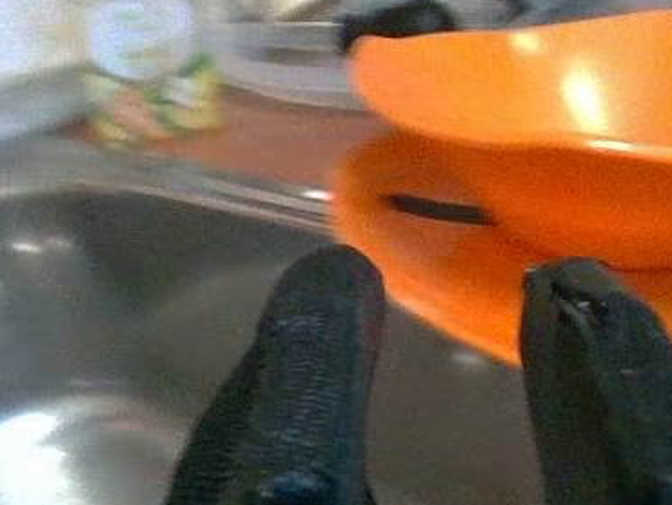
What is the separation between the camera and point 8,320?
0.397 metres

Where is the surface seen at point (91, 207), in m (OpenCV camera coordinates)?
(-0.124, -0.023, 0.380)

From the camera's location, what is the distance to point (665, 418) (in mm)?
64

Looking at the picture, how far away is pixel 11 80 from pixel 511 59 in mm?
331

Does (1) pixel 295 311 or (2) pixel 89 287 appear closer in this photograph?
(1) pixel 295 311

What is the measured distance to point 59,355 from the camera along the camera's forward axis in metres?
0.414

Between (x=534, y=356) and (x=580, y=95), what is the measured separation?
247 millimetres

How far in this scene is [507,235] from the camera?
0.251 metres

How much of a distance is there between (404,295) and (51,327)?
26.4cm

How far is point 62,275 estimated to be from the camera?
1.292 feet

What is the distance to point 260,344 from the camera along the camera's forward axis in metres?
0.076

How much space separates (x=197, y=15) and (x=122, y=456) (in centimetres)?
25.3

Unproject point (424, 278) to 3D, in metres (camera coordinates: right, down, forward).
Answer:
(0.028, 0.008, 0.225)

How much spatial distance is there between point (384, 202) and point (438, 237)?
30mm

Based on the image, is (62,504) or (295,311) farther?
(62,504)

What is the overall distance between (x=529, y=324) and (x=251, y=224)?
24.7 centimetres

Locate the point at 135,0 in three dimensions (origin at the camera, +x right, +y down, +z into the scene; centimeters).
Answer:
(-10.9, -13.7, 40.1)

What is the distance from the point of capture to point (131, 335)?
407mm

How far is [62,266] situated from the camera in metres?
0.392

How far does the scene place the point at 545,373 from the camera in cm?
8.7
